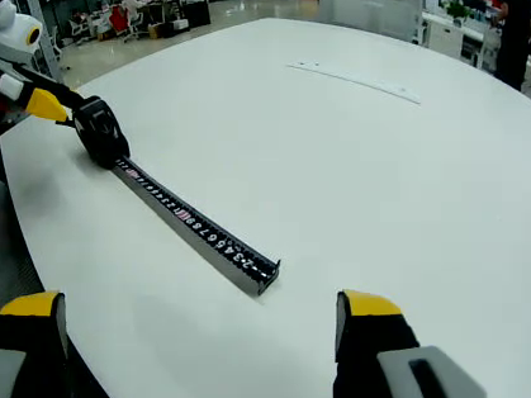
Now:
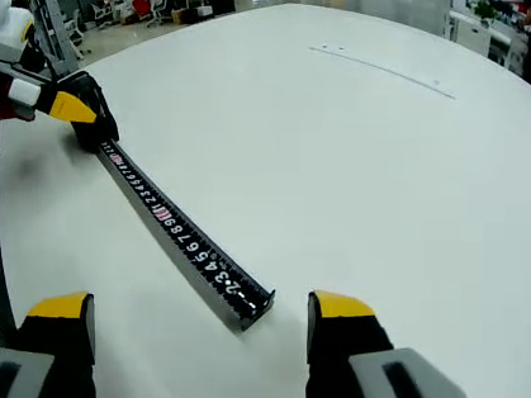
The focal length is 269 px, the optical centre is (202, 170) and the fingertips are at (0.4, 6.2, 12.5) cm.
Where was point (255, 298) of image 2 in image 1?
[265, 268]
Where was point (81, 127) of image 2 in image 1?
[97, 145]
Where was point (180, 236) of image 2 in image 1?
[201, 230]
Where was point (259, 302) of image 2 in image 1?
[268, 271]
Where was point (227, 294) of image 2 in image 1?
[244, 268]
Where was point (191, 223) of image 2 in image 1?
[208, 220]
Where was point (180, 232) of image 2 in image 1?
[200, 228]
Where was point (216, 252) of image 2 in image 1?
[231, 240]
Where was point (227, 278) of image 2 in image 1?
[242, 257]
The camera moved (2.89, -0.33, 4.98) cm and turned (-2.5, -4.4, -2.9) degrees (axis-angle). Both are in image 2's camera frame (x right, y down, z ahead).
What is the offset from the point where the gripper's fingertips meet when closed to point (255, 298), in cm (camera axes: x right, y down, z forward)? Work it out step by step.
Same point in image 1: (265, 268)
Lens distortion: significant, but it mostly cancels in the depth
Corrected for the turn = (265, 268) rotated by (2.5, 4.4, 2.9) degrees = (281, 260)
Shift in y = 260 - 298 = -38 px
Pixels from centre = 260 - 170 = 90 px
Depth = (focal length × move down - pixels from centre × move ahead) / shift = (269 × (-0.33) - 90 × 4.98) / (-38) = (-88.77 - 448.2) / (-38) = -536.97 / (-38) = 14.1 cm
Right of the camera ≈ 3.1 cm
Down from the camera ≈ 7.4 cm
From the fingertips = (right, down, depth) - fingertips = (3.1, 7.4, 14.1) - (0.4, 6.2, 12.5) = (2.7, 1.2, 1.6) cm
Would the fingertips close on that exact spot? no
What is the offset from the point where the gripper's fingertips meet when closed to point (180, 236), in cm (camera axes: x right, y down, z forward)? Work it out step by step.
Same point in image 1: (201, 230)
Lens distortion: small
Corrected for the turn = (201, 230) rotated by (2.5, 4.4, 2.9) degrees = (219, 218)
Shift in x = 219 - 180 = 39 px
Pixels from centre = 219 - 202 = 17 px
Depth = (focal length × move right - pixels from centre × move ahead) / shift = (269 × 2.89 - 17 × 4.98) / 39 = (777.41 - 84.66) / 39 = 692.75 / 39 = 17.8 cm
Right of the camera ≈ -1.5 cm
Down from the camera ≈ 4.5 cm
From the fingertips = (right, down, depth) - fingertips = (-1.5, 4.5, 17.8) - (0.4, 6.2, 12.5) = (-1.9, -1.7, 5.3) cm
Would the fingertips close on that exact spot? no
